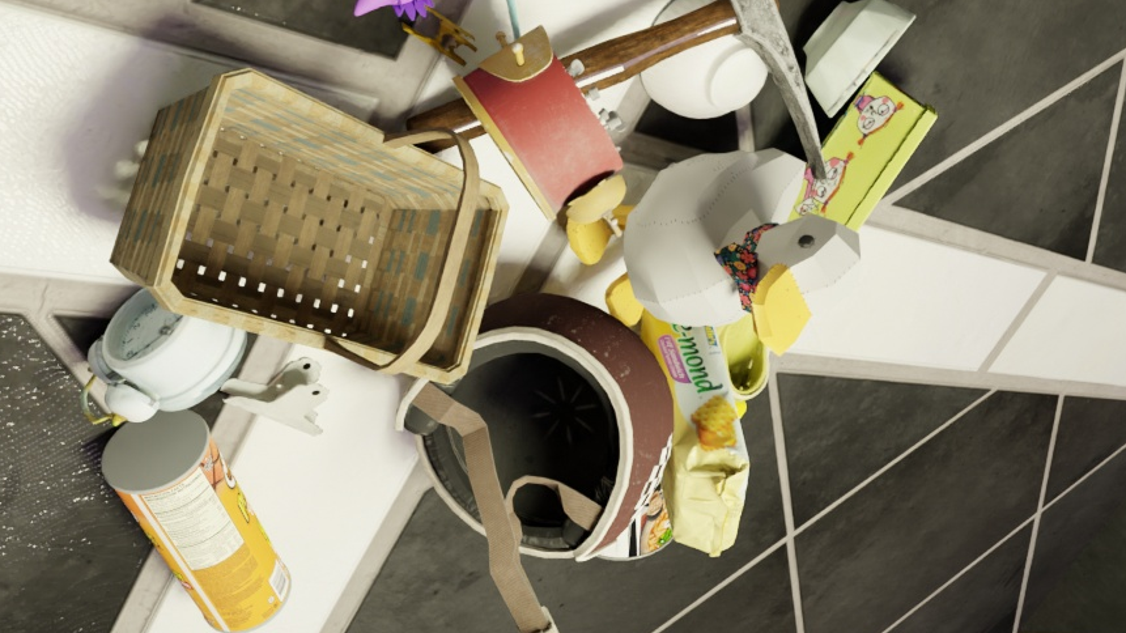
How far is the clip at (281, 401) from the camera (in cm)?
96.1
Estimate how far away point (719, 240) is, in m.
0.92
